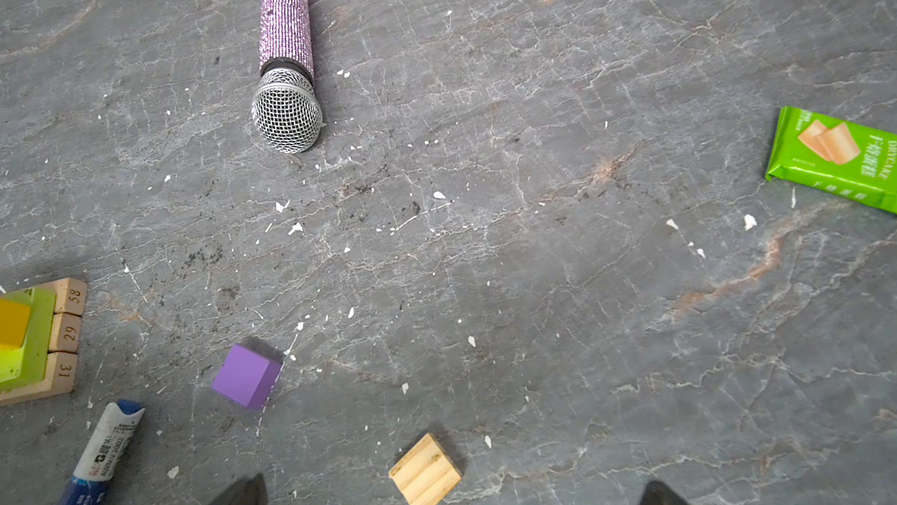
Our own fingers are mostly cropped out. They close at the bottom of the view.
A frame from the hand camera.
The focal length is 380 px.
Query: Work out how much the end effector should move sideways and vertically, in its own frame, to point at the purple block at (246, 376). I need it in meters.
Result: Move 0.128m left and 0.073m down.
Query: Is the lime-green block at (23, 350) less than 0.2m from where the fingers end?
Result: no
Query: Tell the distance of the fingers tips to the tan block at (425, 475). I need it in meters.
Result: roughly 0.128m
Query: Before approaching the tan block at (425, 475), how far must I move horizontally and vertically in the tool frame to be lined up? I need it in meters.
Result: Move 0.013m left and 0.098m down.
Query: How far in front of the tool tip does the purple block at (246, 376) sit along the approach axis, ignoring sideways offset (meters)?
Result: 0.129m.
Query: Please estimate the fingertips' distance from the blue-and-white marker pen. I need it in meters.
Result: The blue-and-white marker pen is 0.261m away.
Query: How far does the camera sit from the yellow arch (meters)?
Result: Somewhere near 0.243m.
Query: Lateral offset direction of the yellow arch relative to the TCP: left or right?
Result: Left, no doubt.
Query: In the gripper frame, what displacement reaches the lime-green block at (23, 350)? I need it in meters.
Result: Shift 0.282m left, 0.066m down and 0.147m forward.
